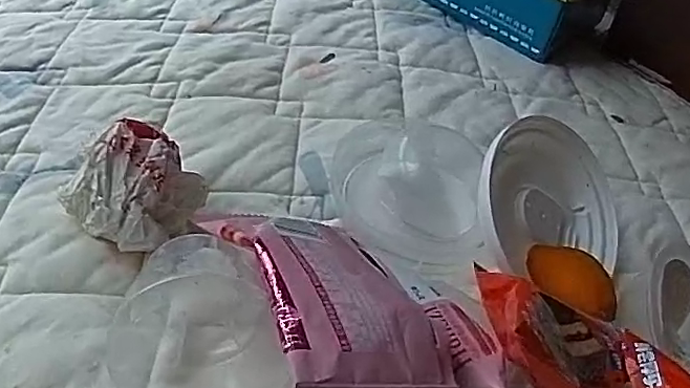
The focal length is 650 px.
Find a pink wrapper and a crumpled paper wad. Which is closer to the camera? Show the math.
Pink wrapper: at (349, 328), depth ~ 19.1 cm
Crumpled paper wad: at (128, 187), depth ~ 25.9 cm
Comparison: 19.1 < 25.9
Answer: pink wrapper
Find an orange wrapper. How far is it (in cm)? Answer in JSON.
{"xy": [602, 348], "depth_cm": 21.7}
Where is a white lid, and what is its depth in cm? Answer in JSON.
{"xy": [548, 195], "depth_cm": 31.0}
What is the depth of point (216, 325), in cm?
26.5
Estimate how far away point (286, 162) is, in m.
0.34
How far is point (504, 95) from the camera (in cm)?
40.8
